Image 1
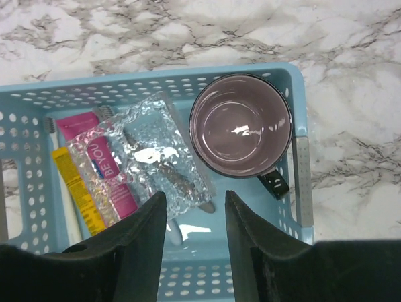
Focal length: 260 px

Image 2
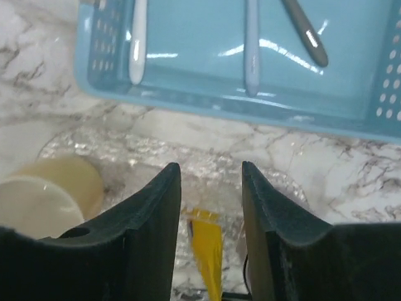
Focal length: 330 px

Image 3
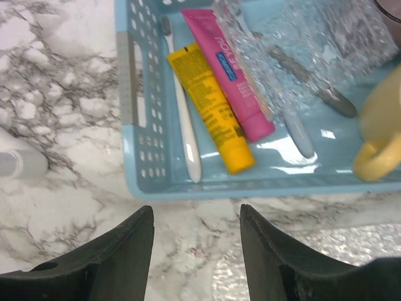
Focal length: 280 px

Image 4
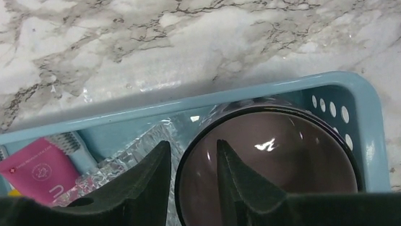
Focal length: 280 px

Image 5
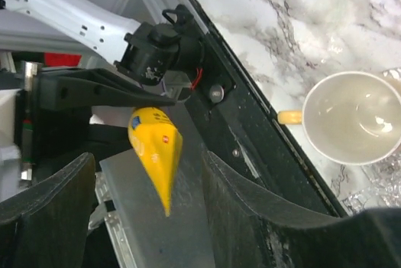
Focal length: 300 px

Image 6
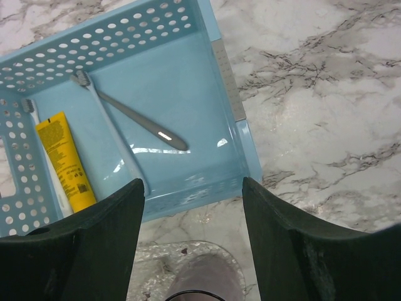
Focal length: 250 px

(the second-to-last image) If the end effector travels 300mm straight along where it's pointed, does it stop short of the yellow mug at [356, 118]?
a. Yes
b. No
b.
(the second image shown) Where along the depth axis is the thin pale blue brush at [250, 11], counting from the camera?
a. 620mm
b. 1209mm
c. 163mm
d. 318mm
d.
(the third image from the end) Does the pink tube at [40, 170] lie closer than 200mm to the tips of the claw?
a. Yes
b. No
a.
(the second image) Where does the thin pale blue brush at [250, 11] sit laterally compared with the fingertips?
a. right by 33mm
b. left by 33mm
a.
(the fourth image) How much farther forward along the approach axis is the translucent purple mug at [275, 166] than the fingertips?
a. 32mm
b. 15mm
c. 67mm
b.
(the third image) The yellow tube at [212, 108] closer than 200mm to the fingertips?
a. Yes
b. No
a.
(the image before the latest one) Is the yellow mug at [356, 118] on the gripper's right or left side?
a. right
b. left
a.
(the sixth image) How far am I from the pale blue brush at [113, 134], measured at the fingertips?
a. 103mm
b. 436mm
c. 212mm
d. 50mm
c.
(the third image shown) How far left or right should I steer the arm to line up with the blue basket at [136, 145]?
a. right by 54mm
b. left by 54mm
b.
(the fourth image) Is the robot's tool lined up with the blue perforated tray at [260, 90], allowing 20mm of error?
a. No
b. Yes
a.
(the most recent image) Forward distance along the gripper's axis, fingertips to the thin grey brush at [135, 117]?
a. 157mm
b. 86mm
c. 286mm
a.
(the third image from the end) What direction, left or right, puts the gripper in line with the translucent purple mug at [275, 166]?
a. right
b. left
a.
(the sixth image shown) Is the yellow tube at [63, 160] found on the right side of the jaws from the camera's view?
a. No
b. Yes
a.
